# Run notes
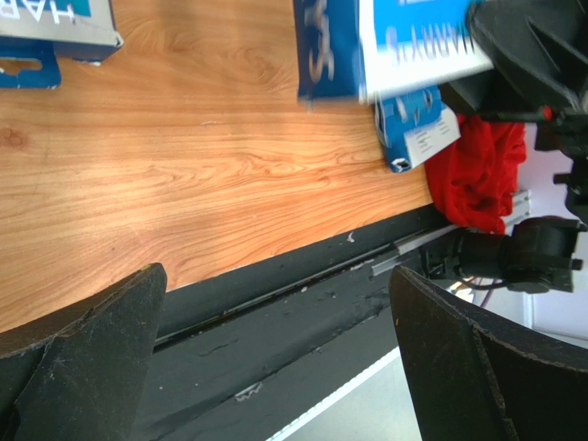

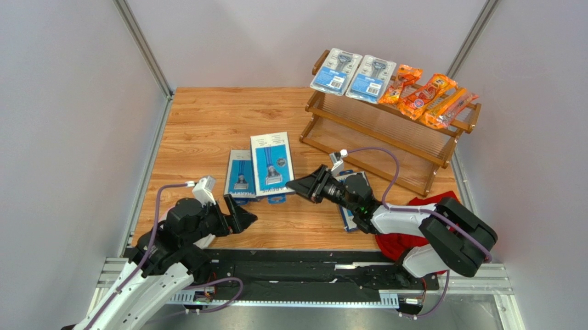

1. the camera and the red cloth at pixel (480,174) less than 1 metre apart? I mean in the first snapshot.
Yes.
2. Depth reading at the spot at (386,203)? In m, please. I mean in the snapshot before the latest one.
0.47 metres.
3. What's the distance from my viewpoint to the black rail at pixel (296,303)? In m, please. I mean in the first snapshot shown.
0.37 metres.
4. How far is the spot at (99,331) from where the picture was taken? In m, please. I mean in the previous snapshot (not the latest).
0.09 metres.
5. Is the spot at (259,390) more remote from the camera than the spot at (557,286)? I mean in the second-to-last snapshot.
No.
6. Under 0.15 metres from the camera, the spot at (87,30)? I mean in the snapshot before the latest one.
No.
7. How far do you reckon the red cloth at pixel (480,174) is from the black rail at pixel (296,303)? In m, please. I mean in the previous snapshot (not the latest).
0.32 metres.
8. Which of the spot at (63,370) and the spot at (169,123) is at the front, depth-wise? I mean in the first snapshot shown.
The spot at (63,370).
